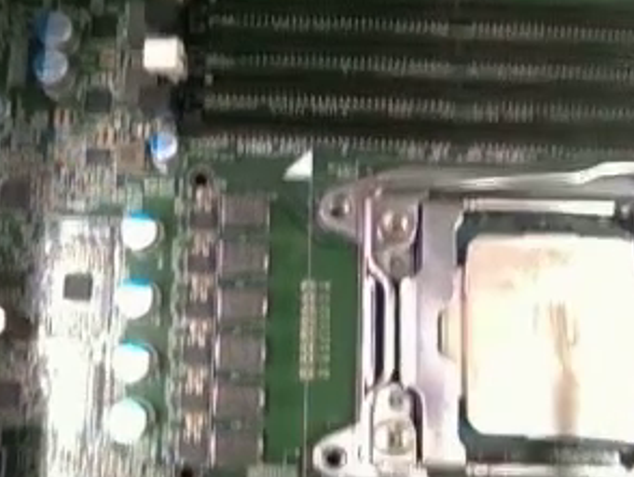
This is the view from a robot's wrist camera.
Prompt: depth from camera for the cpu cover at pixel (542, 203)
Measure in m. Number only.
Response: 0.198

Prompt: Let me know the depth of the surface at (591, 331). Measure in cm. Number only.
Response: 18.9

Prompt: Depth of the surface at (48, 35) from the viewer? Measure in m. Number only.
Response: 0.194

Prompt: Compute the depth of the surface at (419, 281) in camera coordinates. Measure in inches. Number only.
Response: 7.5

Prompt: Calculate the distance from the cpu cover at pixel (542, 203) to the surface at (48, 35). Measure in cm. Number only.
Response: 12.0

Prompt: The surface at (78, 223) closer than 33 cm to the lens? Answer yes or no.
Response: Yes.

